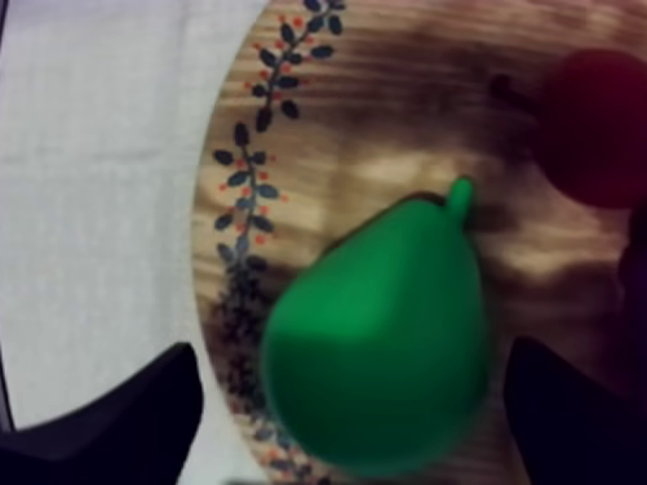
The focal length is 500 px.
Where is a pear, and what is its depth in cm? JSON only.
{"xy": [377, 342], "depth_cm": 11.8}
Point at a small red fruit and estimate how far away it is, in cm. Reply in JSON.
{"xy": [607, 128], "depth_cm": 12.0}
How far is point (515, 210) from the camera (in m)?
0.162
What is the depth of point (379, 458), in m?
0.124
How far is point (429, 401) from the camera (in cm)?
11.9
